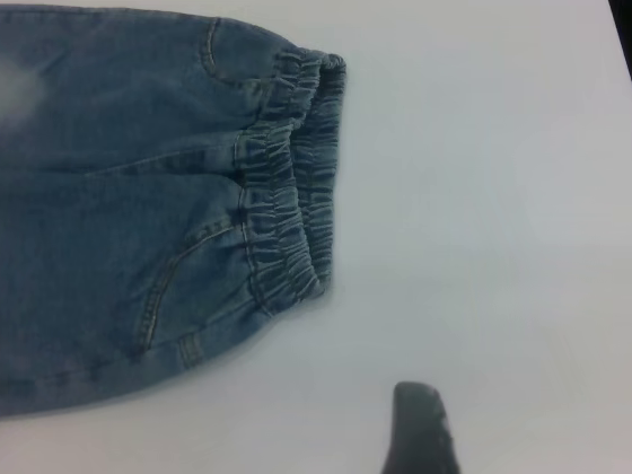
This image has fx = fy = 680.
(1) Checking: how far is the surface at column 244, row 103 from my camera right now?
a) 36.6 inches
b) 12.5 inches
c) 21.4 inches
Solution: c
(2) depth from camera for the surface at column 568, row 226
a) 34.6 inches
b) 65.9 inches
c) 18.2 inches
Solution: c
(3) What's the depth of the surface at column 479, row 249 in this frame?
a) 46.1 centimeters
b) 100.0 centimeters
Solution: a
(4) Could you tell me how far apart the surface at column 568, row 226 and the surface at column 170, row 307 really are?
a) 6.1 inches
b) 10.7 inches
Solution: b
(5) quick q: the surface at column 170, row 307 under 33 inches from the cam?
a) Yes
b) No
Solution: a
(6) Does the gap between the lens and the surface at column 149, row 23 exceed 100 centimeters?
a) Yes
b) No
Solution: b
